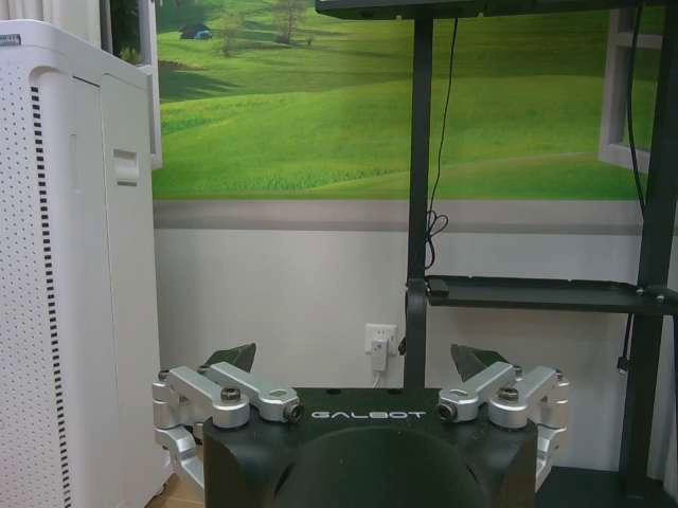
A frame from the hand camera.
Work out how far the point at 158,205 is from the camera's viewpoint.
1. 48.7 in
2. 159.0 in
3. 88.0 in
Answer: 1.
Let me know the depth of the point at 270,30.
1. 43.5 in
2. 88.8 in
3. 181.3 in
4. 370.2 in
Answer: 1.
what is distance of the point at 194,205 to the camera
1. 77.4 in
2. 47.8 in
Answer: 2.
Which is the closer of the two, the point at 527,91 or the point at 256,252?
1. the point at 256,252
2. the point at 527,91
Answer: 2.
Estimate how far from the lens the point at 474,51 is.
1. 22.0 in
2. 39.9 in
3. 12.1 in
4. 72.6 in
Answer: 2.
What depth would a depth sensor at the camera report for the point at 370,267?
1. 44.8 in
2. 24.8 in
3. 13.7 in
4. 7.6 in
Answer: 1.
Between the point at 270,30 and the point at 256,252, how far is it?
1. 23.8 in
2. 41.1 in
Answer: 1.
